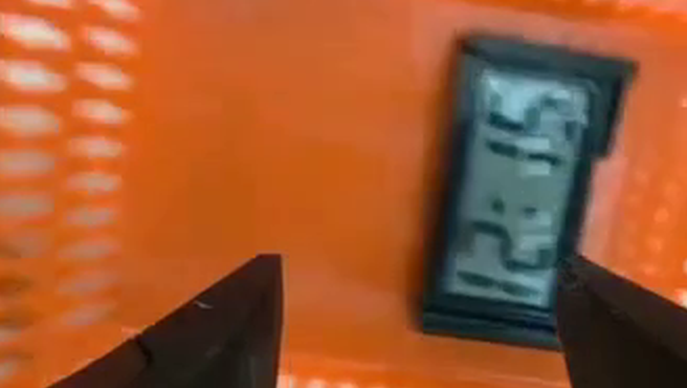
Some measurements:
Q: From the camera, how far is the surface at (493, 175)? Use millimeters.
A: The camera is 140 millimeters from the surface at (493, 175).
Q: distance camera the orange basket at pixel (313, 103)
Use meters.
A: Approximately 0.149 meters.
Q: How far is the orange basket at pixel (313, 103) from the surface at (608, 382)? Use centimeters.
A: My estimate is 8.6 centimeters.
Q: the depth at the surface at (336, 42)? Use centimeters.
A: Maybe 14.6 centimeters.
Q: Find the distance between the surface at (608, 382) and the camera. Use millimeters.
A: Roughly 88 millimeters from the viewpoint.
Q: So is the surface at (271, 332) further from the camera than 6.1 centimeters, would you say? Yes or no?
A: Yes.
